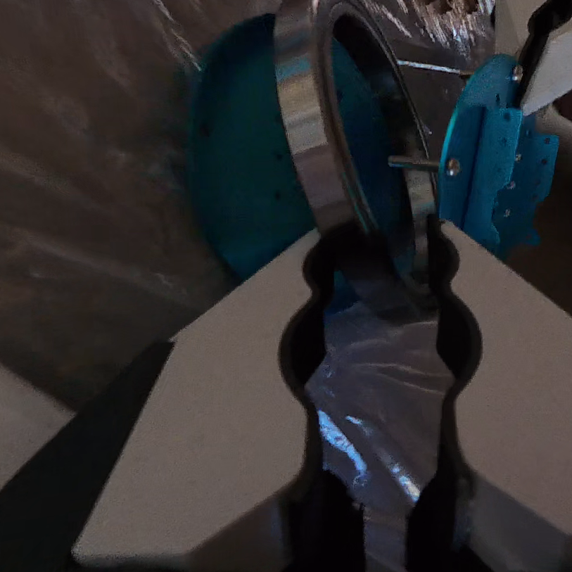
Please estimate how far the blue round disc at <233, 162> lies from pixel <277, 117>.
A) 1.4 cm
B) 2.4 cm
A
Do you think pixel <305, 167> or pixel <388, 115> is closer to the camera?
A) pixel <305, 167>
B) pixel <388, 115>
A
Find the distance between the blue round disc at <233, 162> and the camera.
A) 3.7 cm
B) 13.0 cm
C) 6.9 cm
B
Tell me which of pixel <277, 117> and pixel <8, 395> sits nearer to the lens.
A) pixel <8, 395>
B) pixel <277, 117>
A
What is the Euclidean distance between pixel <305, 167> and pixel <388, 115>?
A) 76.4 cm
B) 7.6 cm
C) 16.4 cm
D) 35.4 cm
B
